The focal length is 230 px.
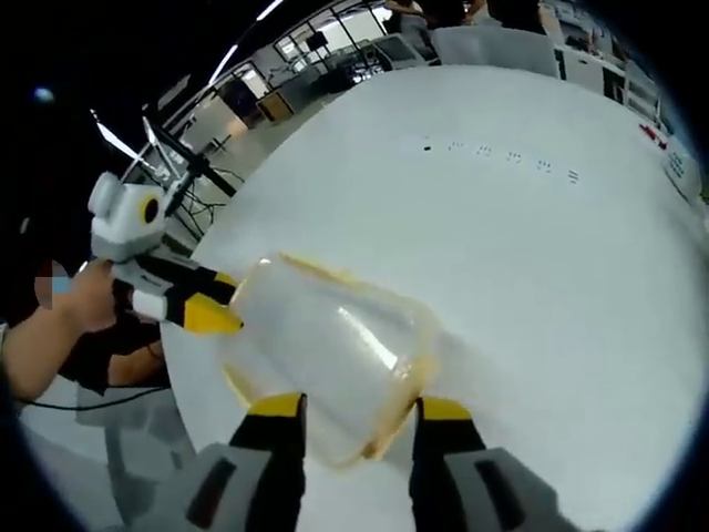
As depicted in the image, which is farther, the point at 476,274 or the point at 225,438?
the point at 225,438

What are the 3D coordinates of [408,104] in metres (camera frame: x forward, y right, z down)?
(0.389, 0.114, -0.392)

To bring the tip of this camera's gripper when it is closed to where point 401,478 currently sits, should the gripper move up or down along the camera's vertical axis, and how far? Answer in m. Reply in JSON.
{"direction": "down", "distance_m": 0.099}

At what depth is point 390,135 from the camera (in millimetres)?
345

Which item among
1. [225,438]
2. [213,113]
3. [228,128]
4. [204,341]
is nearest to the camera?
[225,438]

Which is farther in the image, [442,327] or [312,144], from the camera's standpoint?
[312,144]

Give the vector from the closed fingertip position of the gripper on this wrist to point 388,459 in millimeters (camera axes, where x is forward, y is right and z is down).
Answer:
(19, 15, 86)

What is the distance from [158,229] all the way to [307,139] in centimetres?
46.0

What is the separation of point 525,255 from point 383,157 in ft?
0.823

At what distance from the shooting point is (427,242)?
0.222m

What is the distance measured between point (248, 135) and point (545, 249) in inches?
240.63

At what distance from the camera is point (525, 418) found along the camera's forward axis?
0.116 meters

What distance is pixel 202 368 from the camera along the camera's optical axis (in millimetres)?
296

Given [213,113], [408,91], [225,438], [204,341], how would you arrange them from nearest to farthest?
[225,438], [204,341], [408,91], [213,113]

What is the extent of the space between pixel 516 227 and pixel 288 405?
0.235m

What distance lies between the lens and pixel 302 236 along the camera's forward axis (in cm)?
31.2

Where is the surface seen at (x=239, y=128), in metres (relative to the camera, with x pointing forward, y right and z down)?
(4.210, -2.833, -3.803)

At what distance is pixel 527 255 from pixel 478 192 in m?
0.095

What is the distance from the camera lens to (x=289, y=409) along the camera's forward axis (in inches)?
3.36

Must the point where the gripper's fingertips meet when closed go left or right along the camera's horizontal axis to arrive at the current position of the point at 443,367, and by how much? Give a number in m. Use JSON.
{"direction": "right", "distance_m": 0.057}

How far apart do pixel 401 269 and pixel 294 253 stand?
154mm

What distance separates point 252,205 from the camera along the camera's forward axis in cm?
45.0

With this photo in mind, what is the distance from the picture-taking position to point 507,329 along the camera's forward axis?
153mm

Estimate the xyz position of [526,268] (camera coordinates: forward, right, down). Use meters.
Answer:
(0.164, 0.150, -0.013)

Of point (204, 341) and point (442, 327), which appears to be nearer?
point (442, 327)

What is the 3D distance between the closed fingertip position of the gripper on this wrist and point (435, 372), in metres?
0.066

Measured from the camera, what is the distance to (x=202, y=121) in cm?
346.4
